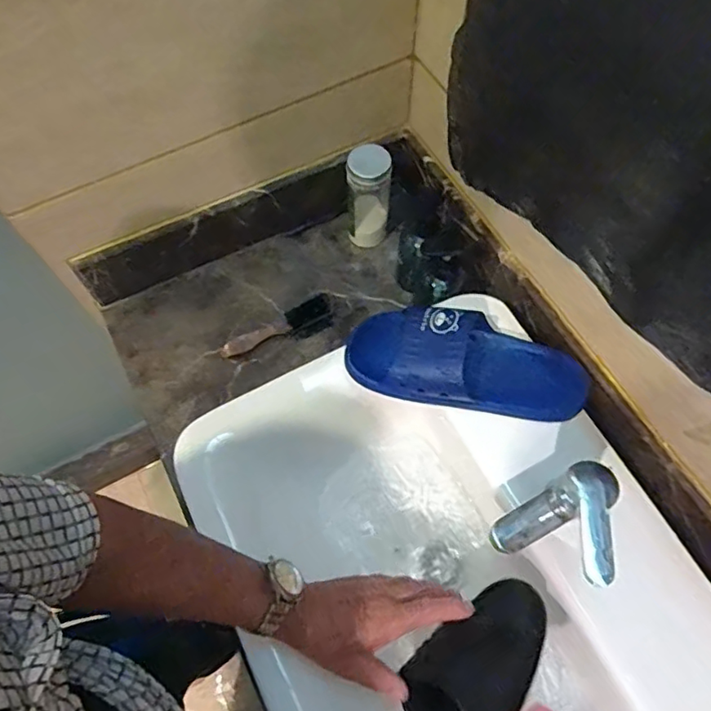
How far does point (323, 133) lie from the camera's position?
0.779 metres

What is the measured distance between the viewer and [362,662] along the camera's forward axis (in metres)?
0.527

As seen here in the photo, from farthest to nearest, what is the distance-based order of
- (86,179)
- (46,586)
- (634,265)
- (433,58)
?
(433,58)
(86,179)
(634,265)
(46,586)

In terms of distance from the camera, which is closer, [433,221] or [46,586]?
[46,586]

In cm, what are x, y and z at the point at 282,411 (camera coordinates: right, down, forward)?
(-8.7, 6.7, 68.6)

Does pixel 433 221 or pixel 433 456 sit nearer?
pixel 433 456

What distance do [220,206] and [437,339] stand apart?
0.362m

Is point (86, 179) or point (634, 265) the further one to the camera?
point (86, 179)

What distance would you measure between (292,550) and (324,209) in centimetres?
48.7

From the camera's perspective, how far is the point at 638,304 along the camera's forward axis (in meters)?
0.486

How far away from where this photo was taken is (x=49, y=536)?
35.3 cm

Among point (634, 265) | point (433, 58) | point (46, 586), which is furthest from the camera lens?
point (433, 58)

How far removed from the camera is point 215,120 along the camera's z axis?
69.2cm

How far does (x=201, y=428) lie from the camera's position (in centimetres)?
65.3

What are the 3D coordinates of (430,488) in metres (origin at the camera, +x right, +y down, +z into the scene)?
(0.093, 0.166, 0.727)

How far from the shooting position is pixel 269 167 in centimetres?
78.2

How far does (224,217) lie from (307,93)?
0.195m

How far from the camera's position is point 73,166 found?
2.174ft

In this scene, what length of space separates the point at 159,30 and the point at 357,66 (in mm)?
238

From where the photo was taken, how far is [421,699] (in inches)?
21.30

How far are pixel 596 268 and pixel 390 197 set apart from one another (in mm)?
379

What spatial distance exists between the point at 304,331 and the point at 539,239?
329 millimetres

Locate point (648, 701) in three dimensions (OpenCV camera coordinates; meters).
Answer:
(0.283, 0.336, 0.573)
